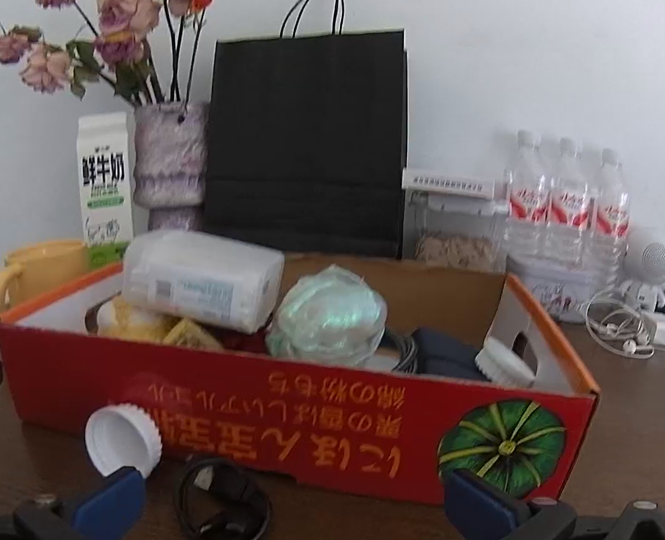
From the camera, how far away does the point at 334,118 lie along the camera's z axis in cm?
54.3

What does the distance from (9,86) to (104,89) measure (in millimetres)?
288

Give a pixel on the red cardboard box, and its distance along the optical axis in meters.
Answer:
(296, 430), 0.198 meters

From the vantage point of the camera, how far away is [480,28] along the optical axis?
57.3 cm

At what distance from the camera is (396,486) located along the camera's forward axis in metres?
0.197

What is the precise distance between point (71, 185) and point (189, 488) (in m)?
0.758

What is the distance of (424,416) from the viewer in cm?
18.4

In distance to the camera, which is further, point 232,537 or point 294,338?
point 294,338

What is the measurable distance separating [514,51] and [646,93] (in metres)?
0.208

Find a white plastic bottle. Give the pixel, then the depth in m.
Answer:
(202, 284), 0.243 m

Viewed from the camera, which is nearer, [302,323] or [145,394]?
[145,394]

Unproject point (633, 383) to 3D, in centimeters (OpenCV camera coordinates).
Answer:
(27.7, 8.7, 34.7)

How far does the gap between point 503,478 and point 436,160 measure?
0.515m

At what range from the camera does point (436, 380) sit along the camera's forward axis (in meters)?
0.179

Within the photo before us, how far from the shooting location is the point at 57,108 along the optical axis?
0.738 meters

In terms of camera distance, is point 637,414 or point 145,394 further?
point 637,414

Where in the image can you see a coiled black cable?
[224,504]

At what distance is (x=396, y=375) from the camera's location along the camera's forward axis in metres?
0.182

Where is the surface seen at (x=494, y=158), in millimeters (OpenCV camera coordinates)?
(226, -163, 613)

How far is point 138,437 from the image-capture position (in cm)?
19.8

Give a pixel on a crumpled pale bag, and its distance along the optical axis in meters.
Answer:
(327, 318), 0.241 meters

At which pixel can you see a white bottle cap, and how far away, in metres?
[123,439], 0.200 metres
